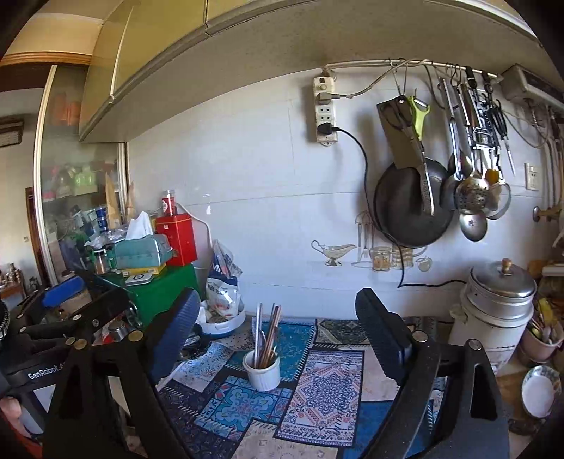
distance from the point at (428, 195) to the wok at (412, 208): 0.058 m
camera-to-wok at (412, 208) distance: 0.442 m
nearest pick (the point at (259, 338), the point at (428, 195)): the point at (428, 195)
measured distance the point at (194, 365) to the point at (231, 404): 0.203 m
